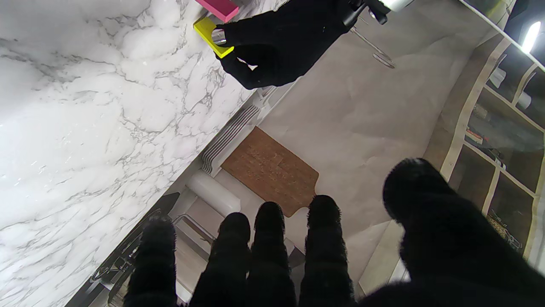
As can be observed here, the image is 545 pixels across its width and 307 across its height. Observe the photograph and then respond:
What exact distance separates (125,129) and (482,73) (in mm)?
1201

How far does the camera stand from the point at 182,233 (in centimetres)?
60.5

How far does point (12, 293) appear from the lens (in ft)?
0.91

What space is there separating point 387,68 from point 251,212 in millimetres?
689

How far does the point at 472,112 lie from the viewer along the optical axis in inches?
32.57

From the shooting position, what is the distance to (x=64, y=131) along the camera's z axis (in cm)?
19.6

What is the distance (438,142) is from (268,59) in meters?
0.76

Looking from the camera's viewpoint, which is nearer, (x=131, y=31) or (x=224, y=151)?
(x=131, y=31)

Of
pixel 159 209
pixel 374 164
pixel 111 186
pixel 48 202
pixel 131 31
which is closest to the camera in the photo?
pixel 131 31

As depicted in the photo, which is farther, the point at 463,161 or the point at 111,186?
the point at 463,161

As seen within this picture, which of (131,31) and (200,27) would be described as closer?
(131,31)

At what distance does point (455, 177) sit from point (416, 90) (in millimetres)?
319

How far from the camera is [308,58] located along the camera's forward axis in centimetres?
23.7

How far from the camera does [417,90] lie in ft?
2.67

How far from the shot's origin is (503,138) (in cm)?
80.9

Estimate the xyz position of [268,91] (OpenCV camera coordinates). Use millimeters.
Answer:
(5, -208, 748)

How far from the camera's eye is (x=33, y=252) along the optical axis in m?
0.26

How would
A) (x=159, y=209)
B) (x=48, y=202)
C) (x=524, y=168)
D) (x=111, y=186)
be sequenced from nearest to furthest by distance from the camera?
(x=48, y=202), (x=111, y=186), (x=159, y=209), (x=524, y=168)

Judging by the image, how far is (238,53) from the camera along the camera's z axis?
0.27 m

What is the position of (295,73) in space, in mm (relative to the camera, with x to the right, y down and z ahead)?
(31, -89, 252)

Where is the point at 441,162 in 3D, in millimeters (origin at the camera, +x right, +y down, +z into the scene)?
(557, 18, 736)

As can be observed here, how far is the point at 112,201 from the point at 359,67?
0.82m

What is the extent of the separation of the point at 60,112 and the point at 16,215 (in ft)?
0.37
